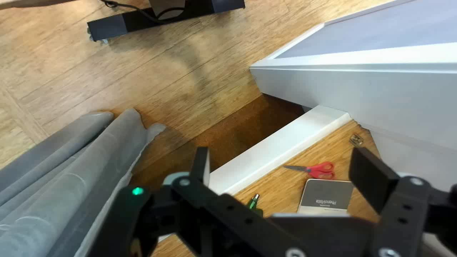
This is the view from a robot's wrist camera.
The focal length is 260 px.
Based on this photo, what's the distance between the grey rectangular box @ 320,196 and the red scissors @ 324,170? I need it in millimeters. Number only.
65

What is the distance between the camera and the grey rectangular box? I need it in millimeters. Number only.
624

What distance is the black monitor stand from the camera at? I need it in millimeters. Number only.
1030

